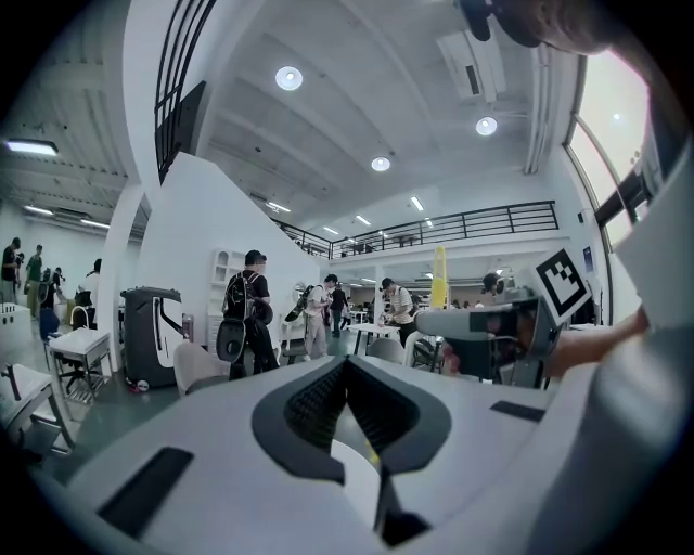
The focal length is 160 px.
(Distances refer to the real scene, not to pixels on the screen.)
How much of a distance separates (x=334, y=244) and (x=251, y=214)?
13.811ft

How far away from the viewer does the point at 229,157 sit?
174.45 inches

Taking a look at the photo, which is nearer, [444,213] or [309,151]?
[309,151]

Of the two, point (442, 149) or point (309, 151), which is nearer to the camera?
point (442, 149)

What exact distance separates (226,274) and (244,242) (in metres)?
0.755

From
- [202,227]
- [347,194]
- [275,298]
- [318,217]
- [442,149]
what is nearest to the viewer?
[202,227]

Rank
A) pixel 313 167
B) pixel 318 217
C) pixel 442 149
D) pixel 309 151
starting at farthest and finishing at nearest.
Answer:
pixel 318 217, pixel 313 167, pixel 309 151, pixel 442 149

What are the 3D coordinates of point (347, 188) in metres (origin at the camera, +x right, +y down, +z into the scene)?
(0.041, -3.782, 6.423)

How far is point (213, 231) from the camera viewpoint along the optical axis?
2.411 meters

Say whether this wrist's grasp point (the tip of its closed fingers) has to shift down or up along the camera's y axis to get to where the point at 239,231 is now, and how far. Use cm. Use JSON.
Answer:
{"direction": "up", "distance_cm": 94.8}

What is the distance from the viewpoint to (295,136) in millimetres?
4131

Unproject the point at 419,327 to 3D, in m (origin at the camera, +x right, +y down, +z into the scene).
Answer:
(0.080, 0.056, 0.167)

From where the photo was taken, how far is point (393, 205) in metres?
6.512

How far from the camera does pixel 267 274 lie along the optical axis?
3240mm

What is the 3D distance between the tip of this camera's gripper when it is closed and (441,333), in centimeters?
9.6

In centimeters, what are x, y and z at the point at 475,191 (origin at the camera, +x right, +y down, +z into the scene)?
(446.8, -298.7, 442.3)

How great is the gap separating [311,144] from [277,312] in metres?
5.326

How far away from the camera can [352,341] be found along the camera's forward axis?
4.461m

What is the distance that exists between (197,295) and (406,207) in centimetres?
742.3

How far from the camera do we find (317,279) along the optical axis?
4421mm

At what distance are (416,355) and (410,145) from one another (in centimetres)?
559.5

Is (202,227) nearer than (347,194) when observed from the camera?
Yes

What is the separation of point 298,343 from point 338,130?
20.037ft

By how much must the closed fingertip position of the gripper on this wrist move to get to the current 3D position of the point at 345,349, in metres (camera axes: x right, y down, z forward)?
(-0.037, 1.719, 3.692)

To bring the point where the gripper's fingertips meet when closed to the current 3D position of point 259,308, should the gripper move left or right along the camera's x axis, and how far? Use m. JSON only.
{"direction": "left", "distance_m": 0.608}

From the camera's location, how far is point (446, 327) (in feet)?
0.471

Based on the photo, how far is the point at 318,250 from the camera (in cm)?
655.1
